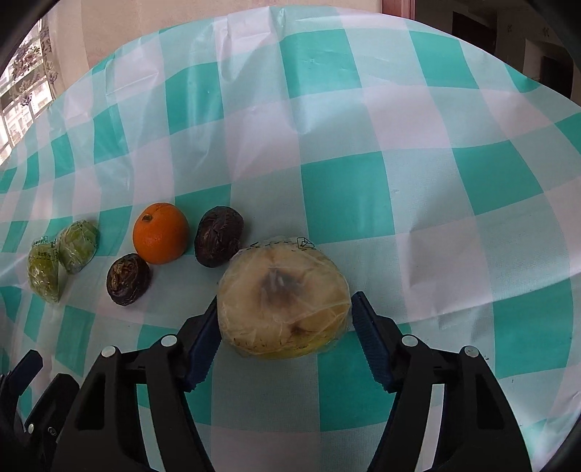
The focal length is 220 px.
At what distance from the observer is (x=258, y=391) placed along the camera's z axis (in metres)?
0.096

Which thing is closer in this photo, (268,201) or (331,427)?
(331,427)

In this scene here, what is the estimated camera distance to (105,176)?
0.175 m

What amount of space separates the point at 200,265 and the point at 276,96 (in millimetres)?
138

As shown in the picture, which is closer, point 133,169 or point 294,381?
point 294,381

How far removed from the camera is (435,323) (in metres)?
0.109

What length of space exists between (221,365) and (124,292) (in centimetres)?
8.3

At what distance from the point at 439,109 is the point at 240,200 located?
171mm

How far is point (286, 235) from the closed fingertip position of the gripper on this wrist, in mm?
45

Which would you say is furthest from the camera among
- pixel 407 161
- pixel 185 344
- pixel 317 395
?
pixel 407 161

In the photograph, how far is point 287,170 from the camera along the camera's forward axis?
153mm

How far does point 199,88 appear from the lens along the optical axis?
0.479 feet

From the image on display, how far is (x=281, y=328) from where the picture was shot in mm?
85

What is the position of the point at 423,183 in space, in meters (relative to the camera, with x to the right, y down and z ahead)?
(0.088, -0.038, 0.128)

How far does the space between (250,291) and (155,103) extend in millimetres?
188

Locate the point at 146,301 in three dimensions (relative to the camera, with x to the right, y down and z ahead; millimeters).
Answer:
(-103, 43, 129)

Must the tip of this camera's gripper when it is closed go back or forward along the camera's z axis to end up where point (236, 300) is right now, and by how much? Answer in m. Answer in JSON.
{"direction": "back", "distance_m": 0.034}

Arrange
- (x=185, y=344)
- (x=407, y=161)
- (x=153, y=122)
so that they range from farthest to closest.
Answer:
1. (x=153, y=122)
2. (x=407, y=161)
3. (x=185, y=344)

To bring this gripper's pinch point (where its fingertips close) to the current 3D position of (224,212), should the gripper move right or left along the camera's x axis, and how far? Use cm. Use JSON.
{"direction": "left", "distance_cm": 4.3}

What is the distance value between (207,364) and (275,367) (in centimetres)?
4.3

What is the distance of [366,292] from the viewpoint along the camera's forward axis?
12.6 centimetres

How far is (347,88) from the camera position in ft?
0.442

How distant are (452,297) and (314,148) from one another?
0.134 meters

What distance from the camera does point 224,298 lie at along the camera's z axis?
0.097 m

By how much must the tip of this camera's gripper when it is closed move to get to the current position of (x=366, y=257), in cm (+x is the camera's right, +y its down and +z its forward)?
(4.5, -2.6, 0.6)

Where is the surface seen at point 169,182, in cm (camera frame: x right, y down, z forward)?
(-11.2, -5.3, 17.7)
